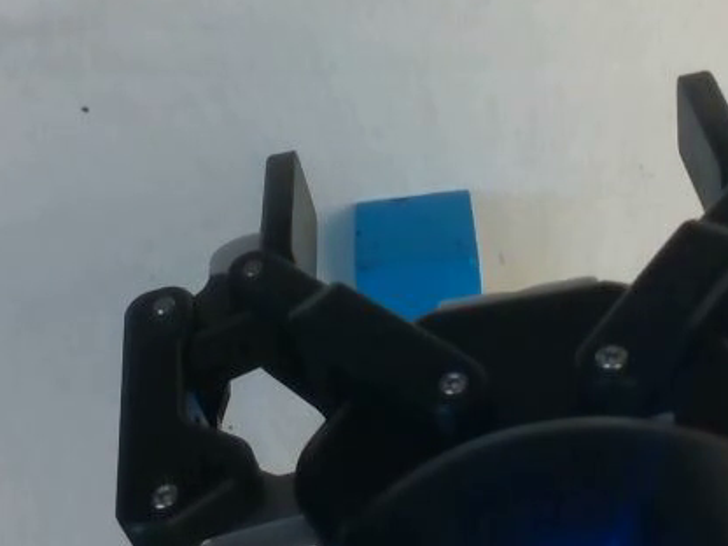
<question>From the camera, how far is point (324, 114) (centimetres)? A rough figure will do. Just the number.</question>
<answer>43</answer>
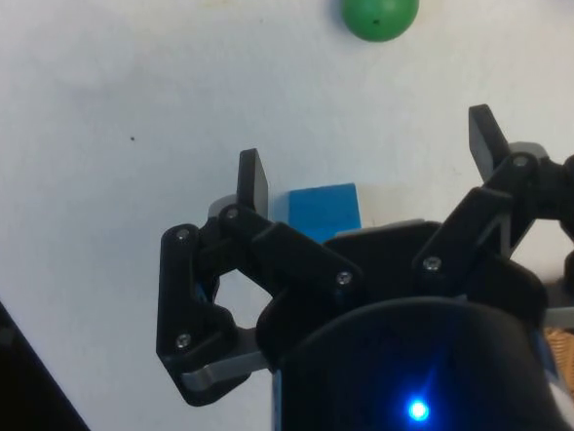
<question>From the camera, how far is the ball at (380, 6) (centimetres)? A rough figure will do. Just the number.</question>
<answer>32</answer>
